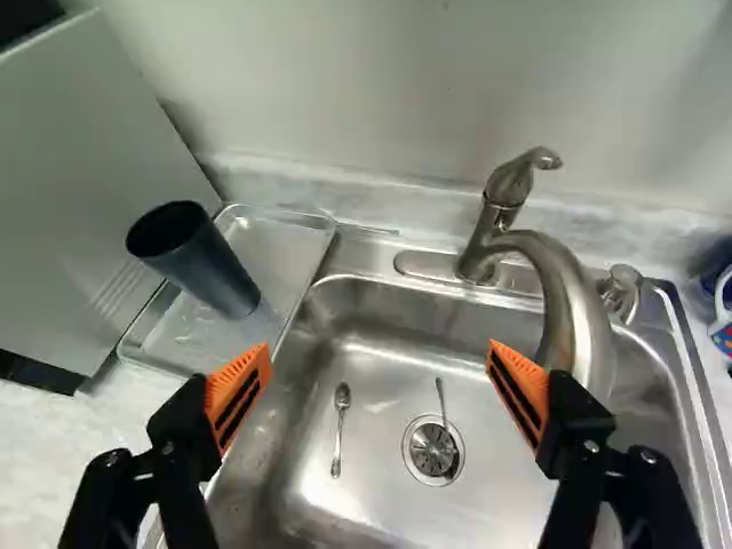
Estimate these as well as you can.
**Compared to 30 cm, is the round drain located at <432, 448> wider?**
No

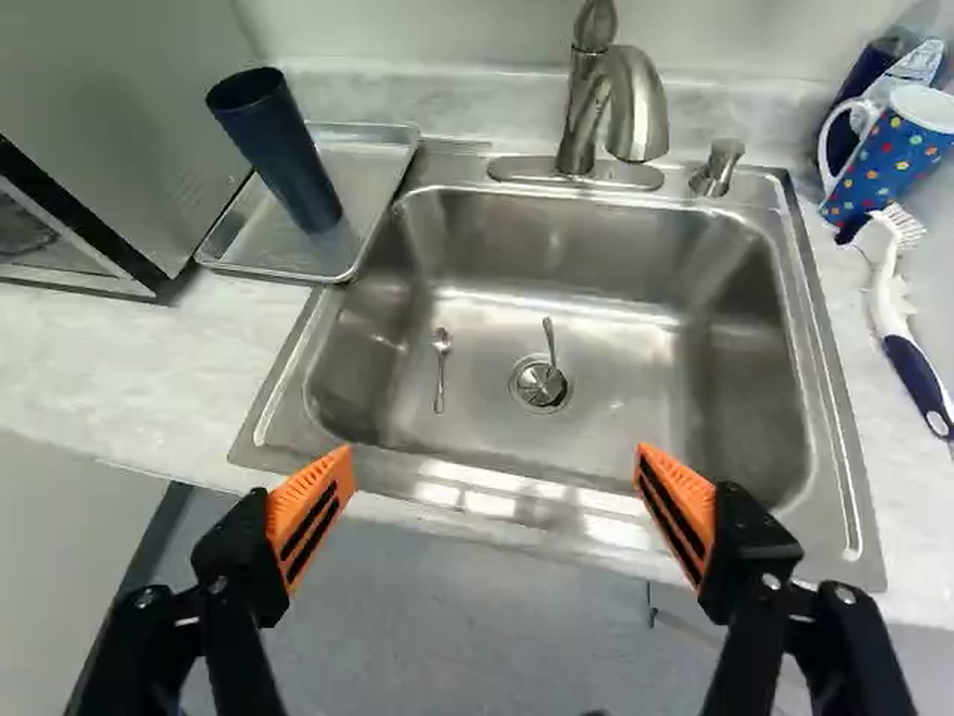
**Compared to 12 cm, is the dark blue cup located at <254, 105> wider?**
No

